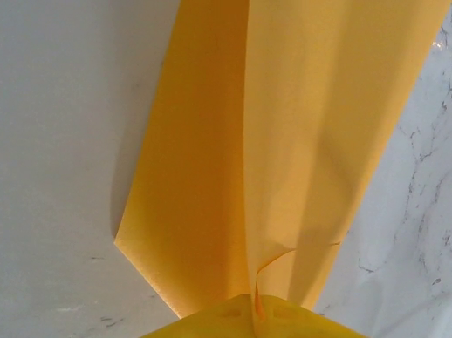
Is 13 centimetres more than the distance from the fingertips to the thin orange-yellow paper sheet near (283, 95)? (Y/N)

Y

